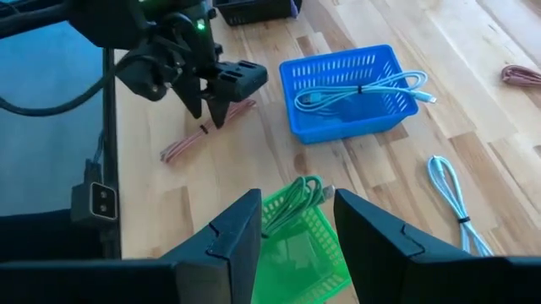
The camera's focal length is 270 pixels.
[request] If the goal is to move the gripper away from the blue basket at column 368, row 121, is the correct sideways direction left or right?
[reply] left
[request] Which side of the jaws is the green basket at column 303, row 274 on in the picture, left or right?
[reply] right
[request] down or up in the image to keep the gripper away from the green basket at column 303, row 274?
[reply] up
[request] would the gripper's fingertips end up short of the green basket at column 303, row 274 after going 0.34 m forward?
[reply] nope
[request] Toward the blue basket at column 368, row 121 in the image: is the green basket at column 303, row 274 moved up or down?
[reply] up
